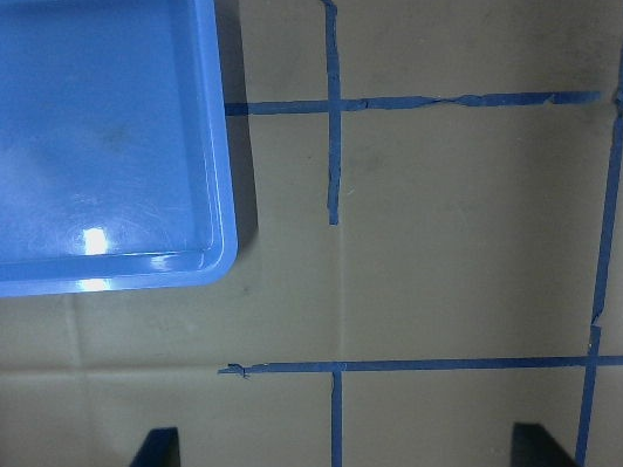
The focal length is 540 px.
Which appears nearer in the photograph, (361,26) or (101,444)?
(361,26)

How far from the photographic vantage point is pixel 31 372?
0.52 metres

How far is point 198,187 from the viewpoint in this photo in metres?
0.47

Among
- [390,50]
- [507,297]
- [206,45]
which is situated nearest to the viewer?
[206,45]

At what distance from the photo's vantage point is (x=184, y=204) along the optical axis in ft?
1.55

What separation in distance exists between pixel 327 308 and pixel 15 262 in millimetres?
287

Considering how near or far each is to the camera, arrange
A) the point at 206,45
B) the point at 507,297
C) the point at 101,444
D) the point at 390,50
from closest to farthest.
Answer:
the point at 206,45, the point at 390,50, the point at 507,297, the point at 101,444

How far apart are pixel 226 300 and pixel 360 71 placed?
0.763 feet

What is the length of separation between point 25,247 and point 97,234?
0.07m

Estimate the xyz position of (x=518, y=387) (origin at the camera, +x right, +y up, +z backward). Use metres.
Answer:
(0.197, -0.147, -0.515)

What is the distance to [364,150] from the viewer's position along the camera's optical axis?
46.3 cm

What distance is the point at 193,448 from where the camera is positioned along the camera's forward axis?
21.05 inches

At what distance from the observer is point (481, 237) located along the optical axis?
48.0 cm

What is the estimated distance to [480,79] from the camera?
17.64 inches

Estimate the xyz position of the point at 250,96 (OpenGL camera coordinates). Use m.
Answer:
(-0.051, 0.114, -0.452)

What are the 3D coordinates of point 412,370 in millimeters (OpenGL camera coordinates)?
(96, -130, -512)

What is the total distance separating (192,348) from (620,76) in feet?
1.44

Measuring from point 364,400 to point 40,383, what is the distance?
0.31 m

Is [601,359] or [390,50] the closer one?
[390,50]

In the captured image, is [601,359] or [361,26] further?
[601,359]

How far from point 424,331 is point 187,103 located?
293 mm

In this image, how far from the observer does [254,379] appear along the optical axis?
0.52 m

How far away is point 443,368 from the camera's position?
513 millimetres
